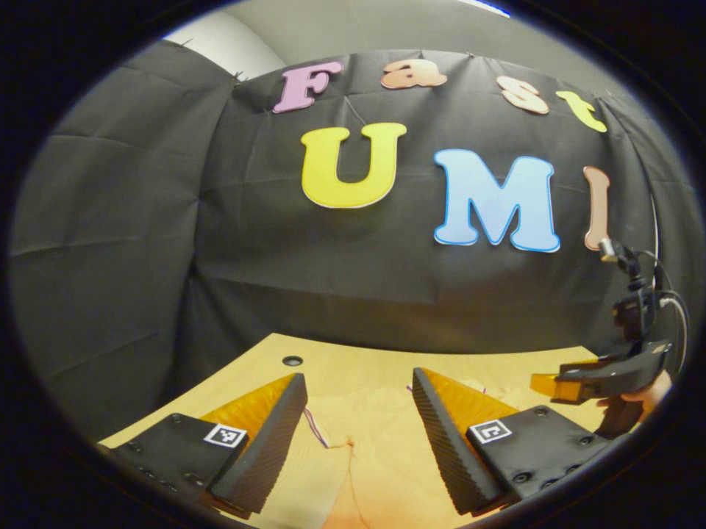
Input: If you measured straight from the surface at (x=303, y=217) to the surface at (x=510, y=350) with a ruler, what would you get in centimetres?
Output: 85.5 cm.
Input: What's the depth to the surface at (x=225, y=349) in centimetres?
Output: 85.1 cm.
Input: Can you tell how far the surface at (x=510, y=350) is from the camera in centimetres?
Output: 60.3 cm.
Input: what is distance of the surface at (x=303, y=217) to the camera
[centimetres]
Output: 74.6 cm.
Input: Depth check: is the surface at (x=499, y=228) in front of the surface at (x=189, y=133) from the camera's point of view? Write 1 for yes and 0 for no.
Output: 1
Input: Depth to the surface at (x=215, y=270), please. [centimetres]
Output: 83.4 cm.
